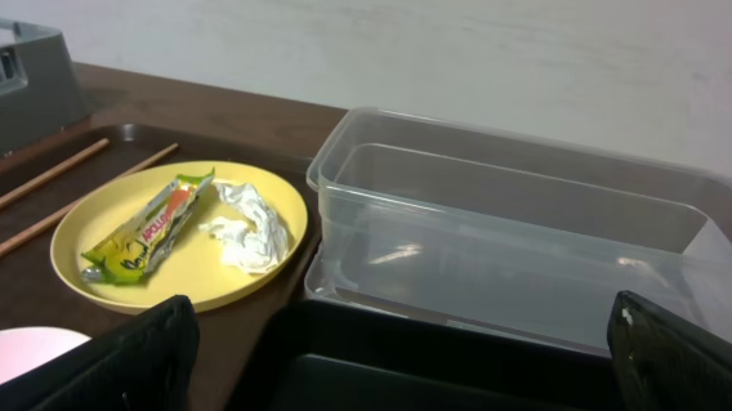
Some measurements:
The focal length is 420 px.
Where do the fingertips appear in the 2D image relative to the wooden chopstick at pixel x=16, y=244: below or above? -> below
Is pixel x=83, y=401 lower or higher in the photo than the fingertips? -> lower
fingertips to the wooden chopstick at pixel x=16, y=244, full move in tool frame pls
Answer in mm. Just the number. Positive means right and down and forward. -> (-290, 105, 192)
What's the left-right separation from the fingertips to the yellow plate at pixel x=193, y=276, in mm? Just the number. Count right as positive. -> -150
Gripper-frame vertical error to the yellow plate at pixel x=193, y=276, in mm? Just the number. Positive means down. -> 123
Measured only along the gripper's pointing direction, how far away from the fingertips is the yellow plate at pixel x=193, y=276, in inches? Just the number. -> 7.0
